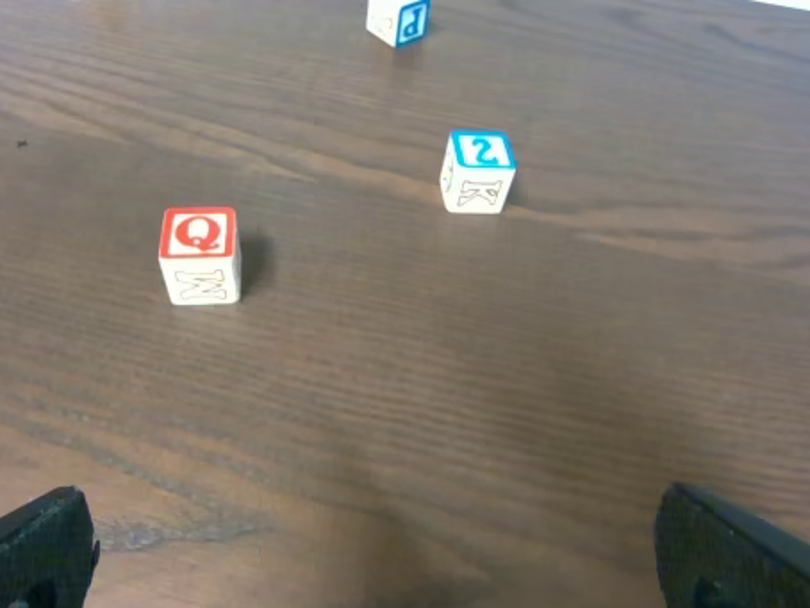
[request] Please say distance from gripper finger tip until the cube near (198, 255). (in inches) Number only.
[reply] 6.5
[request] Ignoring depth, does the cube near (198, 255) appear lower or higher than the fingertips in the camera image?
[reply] higher
